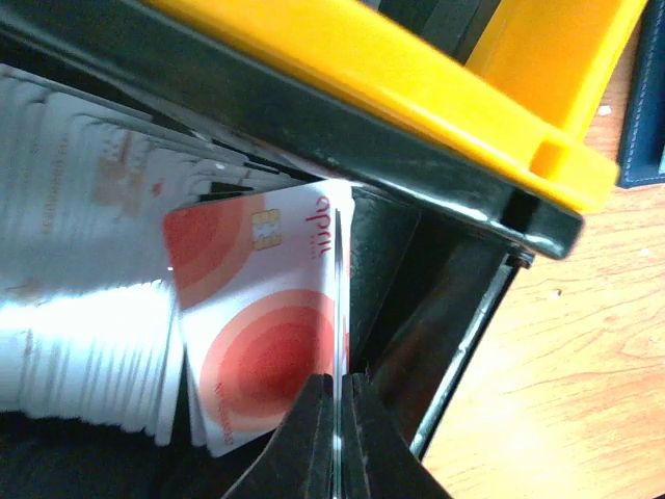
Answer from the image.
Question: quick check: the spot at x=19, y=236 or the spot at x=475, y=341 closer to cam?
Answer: the spot at x=19, y=236

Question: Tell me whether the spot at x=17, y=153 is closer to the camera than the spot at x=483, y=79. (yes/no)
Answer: yes

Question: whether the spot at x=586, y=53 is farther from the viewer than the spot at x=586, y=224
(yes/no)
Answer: no

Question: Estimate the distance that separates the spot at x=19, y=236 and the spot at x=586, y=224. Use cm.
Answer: about 21.4 centimetres

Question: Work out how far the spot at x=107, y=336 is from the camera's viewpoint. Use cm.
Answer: about 11.2 centimetres

